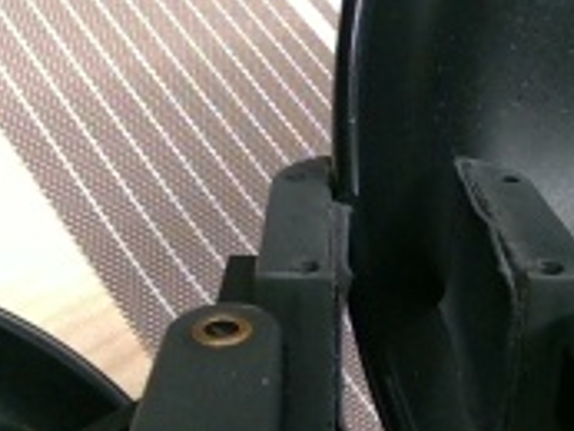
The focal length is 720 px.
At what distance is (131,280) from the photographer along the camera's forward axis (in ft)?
0.76

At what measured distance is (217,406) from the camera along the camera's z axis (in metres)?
0.06

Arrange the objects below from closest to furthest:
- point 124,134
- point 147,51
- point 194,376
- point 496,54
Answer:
point 194,376
point 496,54
point 124,134
point 147,51

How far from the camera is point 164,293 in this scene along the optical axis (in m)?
0.23

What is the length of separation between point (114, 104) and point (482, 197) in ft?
0.66

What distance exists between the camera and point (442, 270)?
112 mm

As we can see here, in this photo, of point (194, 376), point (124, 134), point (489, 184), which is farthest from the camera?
point (124, 134)

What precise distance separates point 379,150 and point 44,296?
0.482ft

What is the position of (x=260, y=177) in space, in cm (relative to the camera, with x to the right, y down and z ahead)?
(-0.9, -1.5, 27.5)

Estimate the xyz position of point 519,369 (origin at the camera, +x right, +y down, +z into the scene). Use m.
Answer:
(0.025, 0.017, 0.077)

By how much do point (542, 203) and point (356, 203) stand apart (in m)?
0.03

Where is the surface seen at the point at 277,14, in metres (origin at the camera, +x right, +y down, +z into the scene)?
(-0.004, -0.093, 0.330)

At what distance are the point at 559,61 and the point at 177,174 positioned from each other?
0.16 metres

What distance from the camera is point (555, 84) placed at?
13.1 centimetres

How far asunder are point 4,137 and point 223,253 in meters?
0.08

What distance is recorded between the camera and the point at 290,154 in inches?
11.29

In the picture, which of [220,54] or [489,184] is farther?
[220,54]

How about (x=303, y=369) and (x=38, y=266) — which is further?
(x=38, y=266)

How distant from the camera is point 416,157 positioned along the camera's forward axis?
111mm

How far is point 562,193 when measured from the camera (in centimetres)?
13.6

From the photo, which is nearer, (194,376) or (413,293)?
(194,376)

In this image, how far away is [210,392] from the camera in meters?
0.06

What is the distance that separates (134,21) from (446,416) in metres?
0.24
